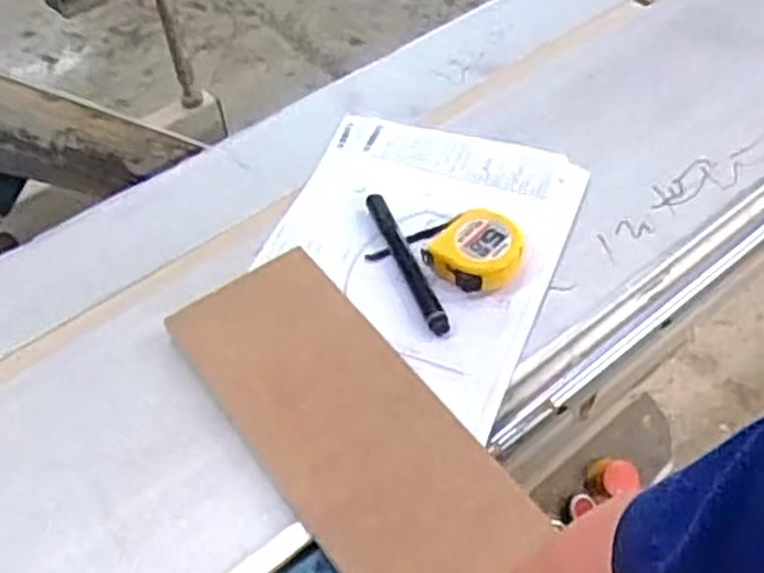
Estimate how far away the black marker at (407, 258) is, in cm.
67.0
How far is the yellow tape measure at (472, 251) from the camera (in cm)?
66.7
